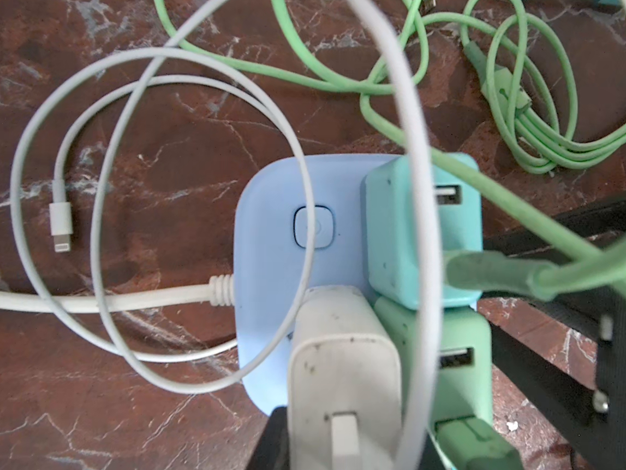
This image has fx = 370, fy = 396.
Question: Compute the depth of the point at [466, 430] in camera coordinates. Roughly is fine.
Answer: 9 cm

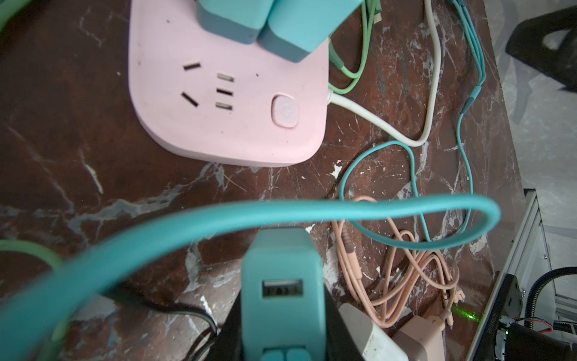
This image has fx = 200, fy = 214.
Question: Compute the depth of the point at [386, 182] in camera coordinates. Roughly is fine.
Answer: 20 cm

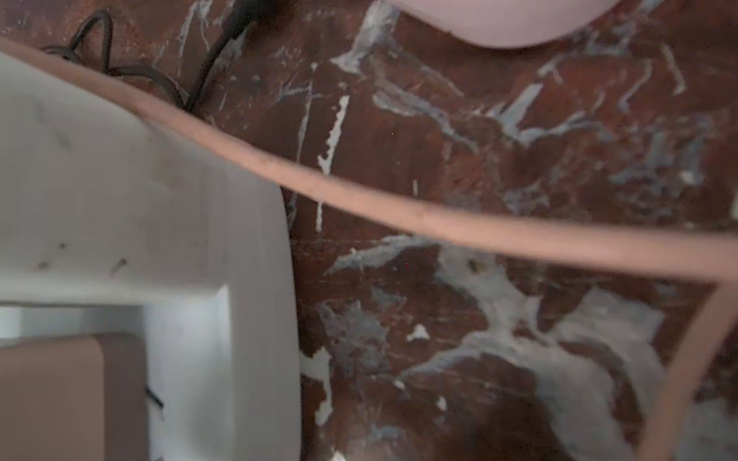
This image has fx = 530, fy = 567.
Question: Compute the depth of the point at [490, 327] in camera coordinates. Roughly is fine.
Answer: 12 cm

